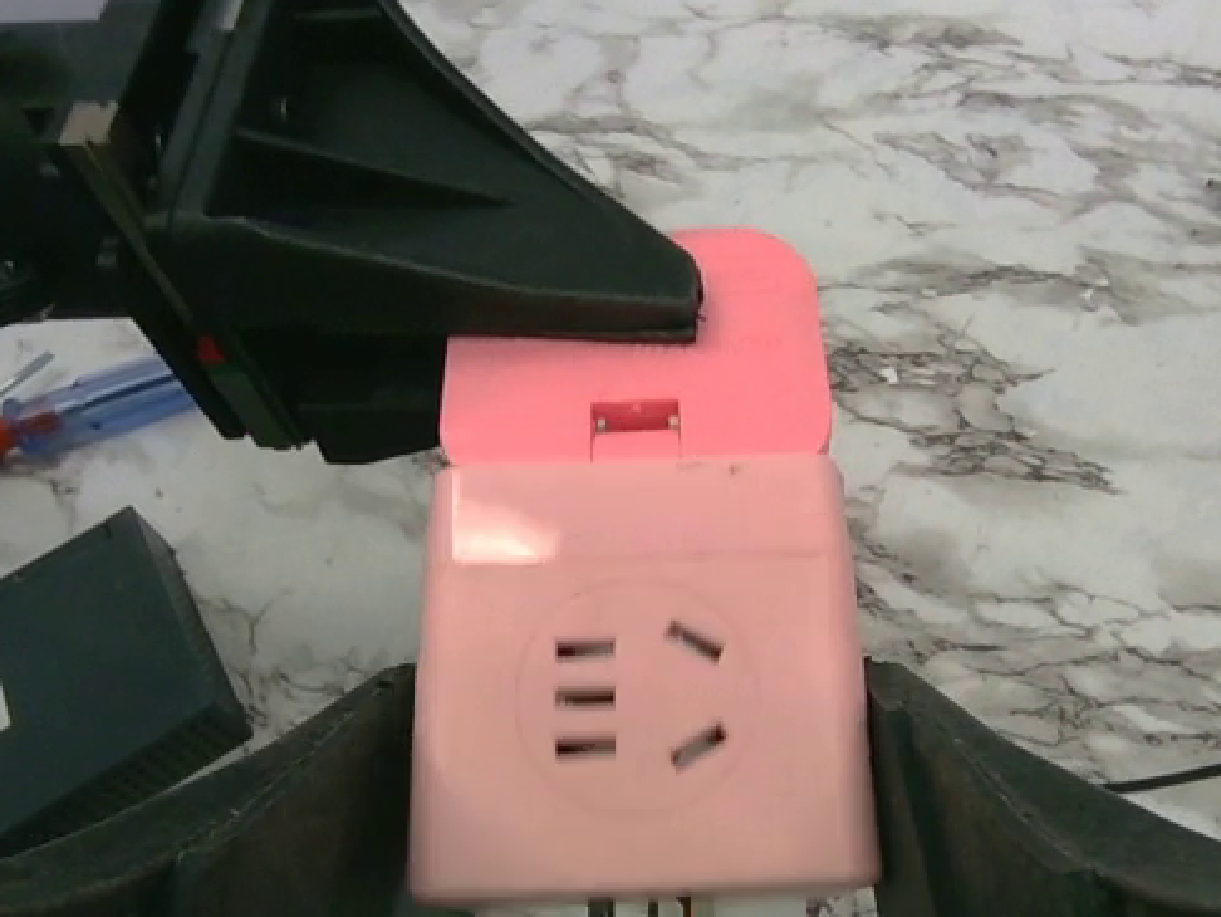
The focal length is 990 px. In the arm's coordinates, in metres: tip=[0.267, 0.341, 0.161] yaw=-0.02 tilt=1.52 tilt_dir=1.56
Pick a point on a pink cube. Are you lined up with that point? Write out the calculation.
Pink cube: pixel (641, 694)
Where the gripper would land if lowered straight down: (644, 691)
Error right in the image ≈ 0.003 m
Error up in the image ≈ -0.011 m
Image right, in the arm's axes = (cos(yaw), sin(yaw)) = (cos(-0.02), sin(-0.02)) = (1.000, -0.020)
Image up, in the arm's axes = (-sin(yaw), cos(yaw)) = (0.020, 1.000)
Move = error right × image right + error up × image up = 0.003 × (1.000, -0.020) + (-0.011) × (0.020, 1.000) = (0.003, -0.011) m
Goal = tip + move = (0.267, 0.341) + (0.003, -0.011) = (0.270, 0.330) m
Length of the move = √(0.003² + (-0.011)²) = 0.011 m
Lined up (within 0.02 m)? 0.011 < 0.02, so yes
